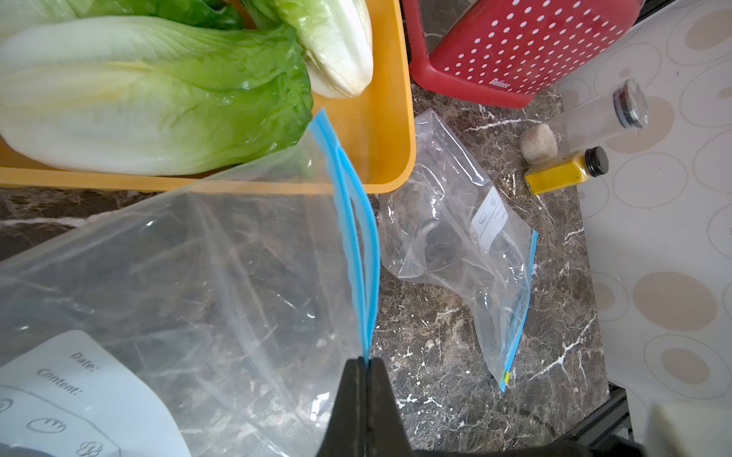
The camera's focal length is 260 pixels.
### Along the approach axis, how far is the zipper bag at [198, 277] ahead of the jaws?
115 millimeters

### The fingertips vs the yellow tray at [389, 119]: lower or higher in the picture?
Lower

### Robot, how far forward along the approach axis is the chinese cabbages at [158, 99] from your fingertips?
102 millimeters

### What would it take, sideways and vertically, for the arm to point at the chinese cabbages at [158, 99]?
Left by 119 millimeters / up by 84 millimeters

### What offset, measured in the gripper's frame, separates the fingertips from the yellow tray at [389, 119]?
Right by 31 millimeters / up by 61 millimeters / forward by 248 millimeters

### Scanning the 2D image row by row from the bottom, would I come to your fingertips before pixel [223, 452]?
No

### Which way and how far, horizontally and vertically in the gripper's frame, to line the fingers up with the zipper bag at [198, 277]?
Left by 141 millimeters / down by 46 millimeters

